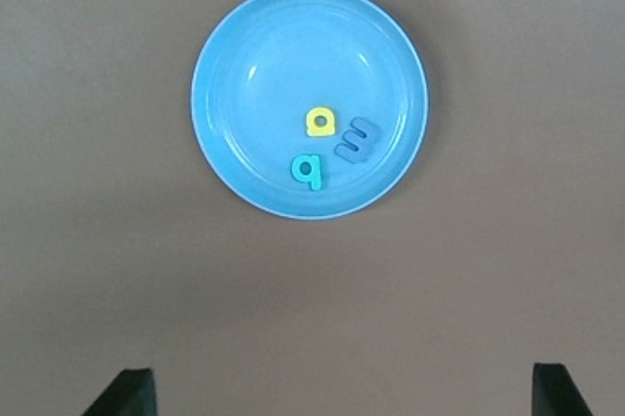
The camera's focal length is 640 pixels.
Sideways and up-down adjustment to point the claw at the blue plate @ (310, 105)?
5.6 cm left, 5.6 cm up
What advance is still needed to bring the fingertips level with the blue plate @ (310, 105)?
39.3 cm
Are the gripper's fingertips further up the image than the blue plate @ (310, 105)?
no
